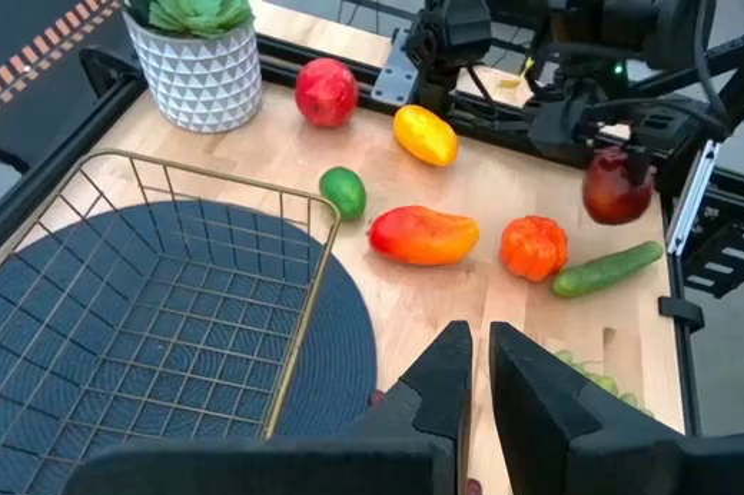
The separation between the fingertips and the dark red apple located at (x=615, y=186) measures 17.3 in.
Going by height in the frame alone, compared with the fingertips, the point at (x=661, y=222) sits higher.
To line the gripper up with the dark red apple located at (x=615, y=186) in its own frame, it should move 7.1 in right and 1.5 in down.
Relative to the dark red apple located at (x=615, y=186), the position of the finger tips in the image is lower.
